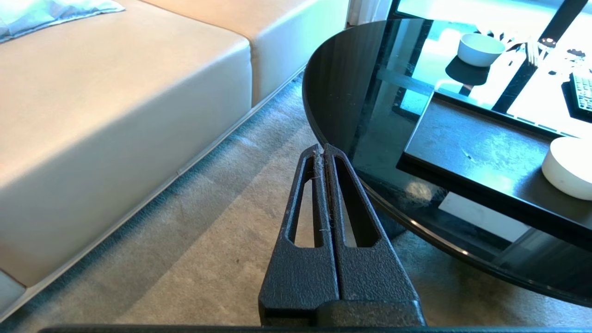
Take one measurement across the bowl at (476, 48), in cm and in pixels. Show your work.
Physical size ~ 10.3 cm
Edge pixels: (459, 43), (499, 56)
Size in the image = sqrt((499 - 459)**2 + (56 - 43)**2) = 42 px
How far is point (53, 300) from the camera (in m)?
0.743
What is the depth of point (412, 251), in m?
0.904
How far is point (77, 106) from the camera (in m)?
0.593
